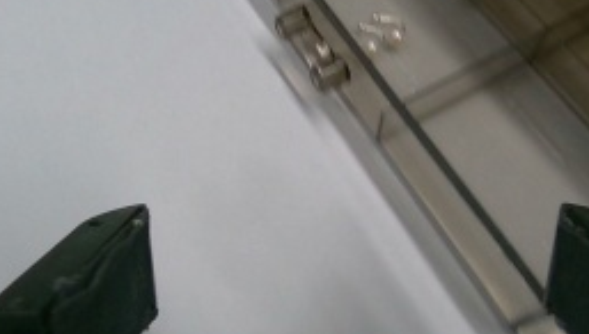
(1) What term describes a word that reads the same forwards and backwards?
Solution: A palindrome
(2) Please tell me the depth of pixel column 546, row 124 as seen from the camera. I need it in millimeters.
Solution: roughly 173 millimetres
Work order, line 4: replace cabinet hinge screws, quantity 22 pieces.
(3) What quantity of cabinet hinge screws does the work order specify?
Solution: The work order specifies 22 pieces.
(4) Give me the range from the camera to pixel column 287, row 113. I need it in millimeters.
Solution: roughly 179 millimetres
(5) Less than 80 millimetres between the lens and the spot at pixel column 111, row 101? Reply YES or NO.
Solution: NO
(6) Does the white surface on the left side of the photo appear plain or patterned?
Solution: Plain
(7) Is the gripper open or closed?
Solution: Open
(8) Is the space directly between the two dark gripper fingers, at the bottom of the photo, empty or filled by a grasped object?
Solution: Empty of any grasped object
